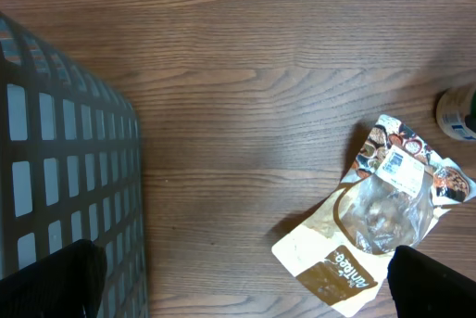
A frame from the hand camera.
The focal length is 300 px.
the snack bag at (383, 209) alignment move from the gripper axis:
right: 16 centimetres, down: 14 centimetres
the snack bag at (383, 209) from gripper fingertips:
30 centimetres
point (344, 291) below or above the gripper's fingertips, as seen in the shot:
below
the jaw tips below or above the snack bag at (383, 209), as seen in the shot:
below
